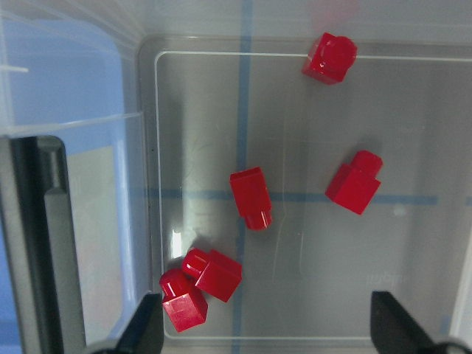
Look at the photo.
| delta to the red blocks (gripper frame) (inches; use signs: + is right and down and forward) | (-0.1, -1.0, 6.2) |
